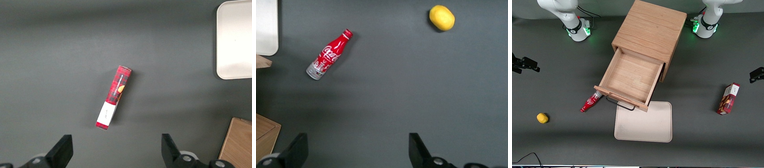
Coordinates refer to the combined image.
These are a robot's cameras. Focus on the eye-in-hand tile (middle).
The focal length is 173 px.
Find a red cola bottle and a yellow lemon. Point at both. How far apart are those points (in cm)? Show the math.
Red cola bottle: pixel (329, 54), depth ≈ 53.4 cm
Yellow lemon: pixel (441, 17), depth ≈ 50.5 cm
Offset across the image ≈ 35.3 cm
Depth offset = 53.4 - 50.5 = 2.9 cm
Straight-line distance = sqrt(offset across the image^2 + depth offset^2) = sqrt(35.3^2 + 2.9^2) = 35.4 cm
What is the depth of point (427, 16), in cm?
54.4
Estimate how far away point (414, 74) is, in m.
0.58
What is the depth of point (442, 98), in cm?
59.0
